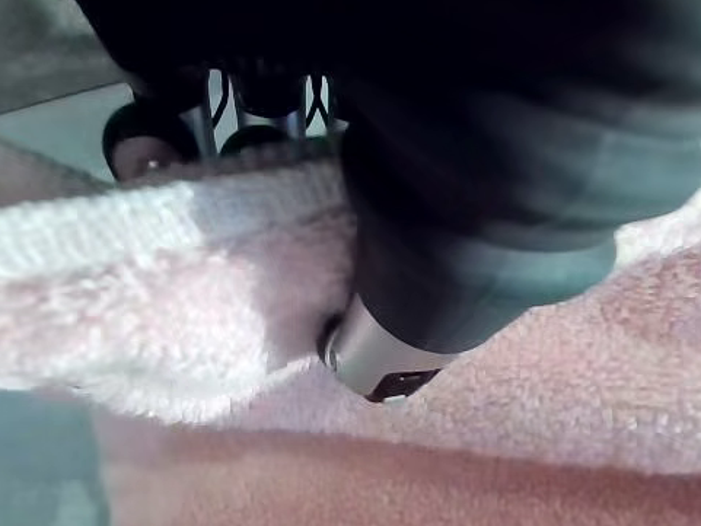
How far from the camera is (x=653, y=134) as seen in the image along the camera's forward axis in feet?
0.197

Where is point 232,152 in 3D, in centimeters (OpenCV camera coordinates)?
(-3.2, -3.0, 12.1)

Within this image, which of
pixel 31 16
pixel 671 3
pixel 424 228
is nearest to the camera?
pixel 671 3

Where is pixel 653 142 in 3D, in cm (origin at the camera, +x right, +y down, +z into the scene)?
(4.3, -1.7, 6.1)

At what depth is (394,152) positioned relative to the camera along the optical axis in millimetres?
74

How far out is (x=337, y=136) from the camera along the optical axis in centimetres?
11.0

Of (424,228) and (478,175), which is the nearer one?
(478,175)

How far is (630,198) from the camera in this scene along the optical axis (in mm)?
66

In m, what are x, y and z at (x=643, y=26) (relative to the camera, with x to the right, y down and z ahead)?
(0.032, -0.026, 0.048)

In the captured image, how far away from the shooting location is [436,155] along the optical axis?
6.2cm

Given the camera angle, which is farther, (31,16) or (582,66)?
(31,16)

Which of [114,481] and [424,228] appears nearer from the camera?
[424,228]

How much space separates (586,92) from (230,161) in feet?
0.259

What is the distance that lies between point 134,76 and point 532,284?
0.095 m

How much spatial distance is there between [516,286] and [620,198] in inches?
0.87

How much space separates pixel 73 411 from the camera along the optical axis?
15.3 cm

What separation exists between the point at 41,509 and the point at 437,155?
0.176 m

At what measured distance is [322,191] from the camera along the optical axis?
0.353 feet

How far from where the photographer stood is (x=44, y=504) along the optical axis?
0.149m

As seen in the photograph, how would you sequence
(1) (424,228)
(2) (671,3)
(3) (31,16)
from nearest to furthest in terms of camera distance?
(2) (671,3)
(1) (424,228)
(3) (31,16)

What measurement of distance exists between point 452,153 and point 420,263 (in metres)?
0.027

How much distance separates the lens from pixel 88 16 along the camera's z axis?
0.087m

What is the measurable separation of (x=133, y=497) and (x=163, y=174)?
0.439 ft
